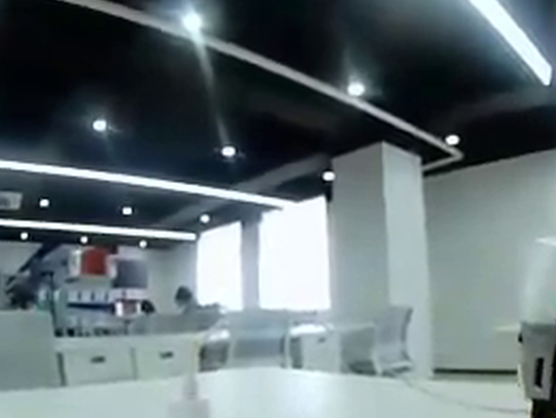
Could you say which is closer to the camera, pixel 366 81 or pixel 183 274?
pixel 366 81

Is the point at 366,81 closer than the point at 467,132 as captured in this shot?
Yes

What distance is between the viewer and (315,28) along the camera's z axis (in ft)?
10.815

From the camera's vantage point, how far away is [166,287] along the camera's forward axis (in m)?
6.399

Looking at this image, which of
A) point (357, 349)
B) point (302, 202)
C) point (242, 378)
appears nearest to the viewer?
point (242, 378)

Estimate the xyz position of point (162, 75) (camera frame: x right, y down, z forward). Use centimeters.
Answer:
(-106.0, -118.6, 378.0)

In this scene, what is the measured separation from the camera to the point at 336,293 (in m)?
5.458

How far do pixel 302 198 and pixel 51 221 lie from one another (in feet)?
12.365

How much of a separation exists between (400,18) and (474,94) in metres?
1.505

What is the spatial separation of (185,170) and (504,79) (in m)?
3.929

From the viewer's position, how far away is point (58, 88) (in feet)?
11.979

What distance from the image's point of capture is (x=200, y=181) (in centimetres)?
607.5

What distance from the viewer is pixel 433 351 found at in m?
5.315

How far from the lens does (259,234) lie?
6.690 m

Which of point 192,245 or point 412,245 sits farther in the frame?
point 192,245

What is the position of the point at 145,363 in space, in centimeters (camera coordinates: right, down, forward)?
(-81.9, 85.9, 246.8)

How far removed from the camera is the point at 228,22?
315.4 cm

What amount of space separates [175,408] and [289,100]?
4.183 meters

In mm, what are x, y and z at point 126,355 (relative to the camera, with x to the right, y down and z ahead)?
(-924, 796, 2435)

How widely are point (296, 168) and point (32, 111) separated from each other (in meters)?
3.491

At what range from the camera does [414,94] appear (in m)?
4.278

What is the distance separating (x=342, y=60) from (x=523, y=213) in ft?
9.794

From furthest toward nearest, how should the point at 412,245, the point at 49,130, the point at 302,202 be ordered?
the point at 302,202 → the point at 412,245 → the point at 49,130
